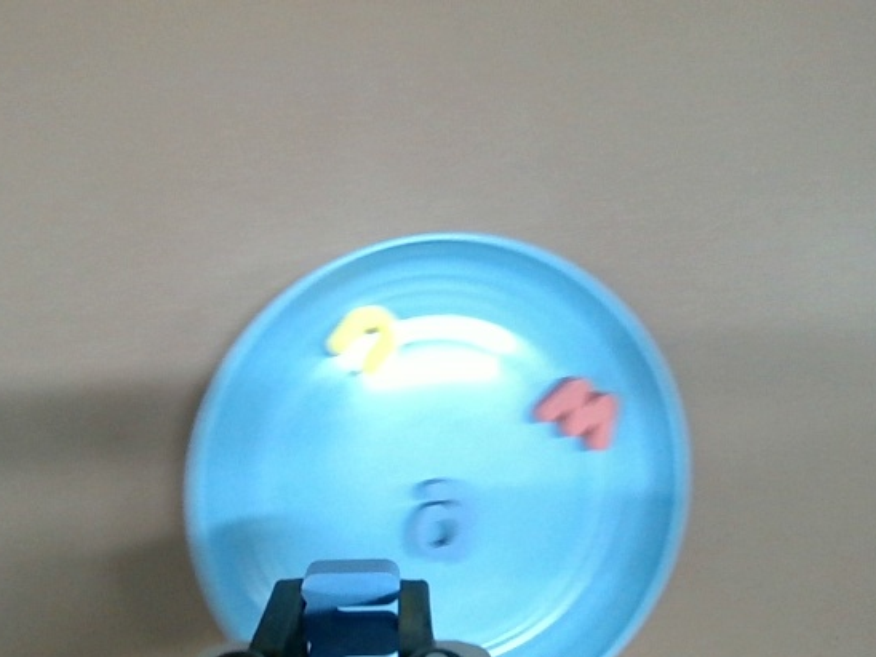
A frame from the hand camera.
Coming at the red letter @ (576, 410) from the side opposite the chunky blue letter @ (354, 640): is that the left or right in the camera image?
right
Sweeping a ruler's edge top-to-bottom across the picture, which object does it meet first, the red letter @ (576, 410) or the chunky blue letter @ (354, 640)?
the red letter
Would a robot be mistaken if it reported that the yellow letter @ (370, 317) appears right of the red letter @ (576, 410) in the camera image?
yes
